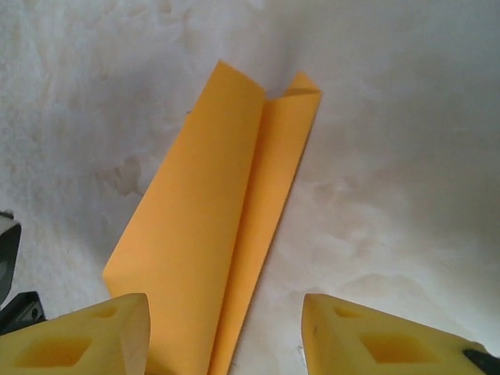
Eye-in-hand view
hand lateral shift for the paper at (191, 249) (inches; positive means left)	0.5
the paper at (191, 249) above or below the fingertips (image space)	above
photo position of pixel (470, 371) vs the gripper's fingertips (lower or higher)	lower
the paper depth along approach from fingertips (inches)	1.9
